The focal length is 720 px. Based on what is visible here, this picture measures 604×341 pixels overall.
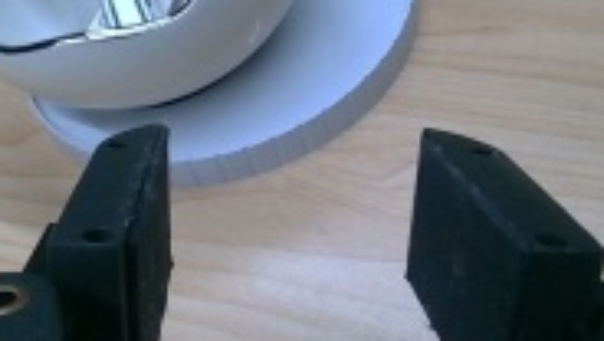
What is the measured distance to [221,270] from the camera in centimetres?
23.3

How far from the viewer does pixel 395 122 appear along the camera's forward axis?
0.257 metres

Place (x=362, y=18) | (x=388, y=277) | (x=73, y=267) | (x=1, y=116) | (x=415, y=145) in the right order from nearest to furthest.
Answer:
(x=73, y=267) → (x=388, y=277) → (x=415, y=145) → (x=362, y=18) → (x=1, y=116)

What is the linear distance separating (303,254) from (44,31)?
144mm

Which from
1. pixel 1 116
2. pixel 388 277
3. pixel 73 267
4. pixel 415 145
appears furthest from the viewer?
pixel 1 116

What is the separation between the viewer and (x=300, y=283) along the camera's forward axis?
0.225 m

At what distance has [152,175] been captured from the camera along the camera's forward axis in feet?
0.302

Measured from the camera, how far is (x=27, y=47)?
210 millimetres

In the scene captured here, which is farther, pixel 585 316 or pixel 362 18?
pixel 362 18

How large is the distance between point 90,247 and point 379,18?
0.214 m

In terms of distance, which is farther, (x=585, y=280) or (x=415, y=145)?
(x=415, y=145)

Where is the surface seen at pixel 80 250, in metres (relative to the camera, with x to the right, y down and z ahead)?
(-0.023, 0.008, 0.074)

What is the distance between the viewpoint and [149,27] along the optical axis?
0.205m

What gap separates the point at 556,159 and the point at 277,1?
0.103 meters

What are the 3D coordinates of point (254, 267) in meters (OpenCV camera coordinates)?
(-0.016, 0.031, 0.232)

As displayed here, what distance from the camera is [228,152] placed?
0.802 feet

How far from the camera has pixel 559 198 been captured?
0.227 m

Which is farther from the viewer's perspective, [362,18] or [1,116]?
[1,116]

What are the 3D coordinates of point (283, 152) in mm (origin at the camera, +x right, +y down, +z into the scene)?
(-7, -6, 251)

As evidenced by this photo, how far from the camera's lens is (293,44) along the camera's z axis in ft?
0.891

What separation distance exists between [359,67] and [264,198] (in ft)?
0.191

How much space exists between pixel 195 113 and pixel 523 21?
5.03 inches

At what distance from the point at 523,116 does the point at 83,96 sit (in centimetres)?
14.7
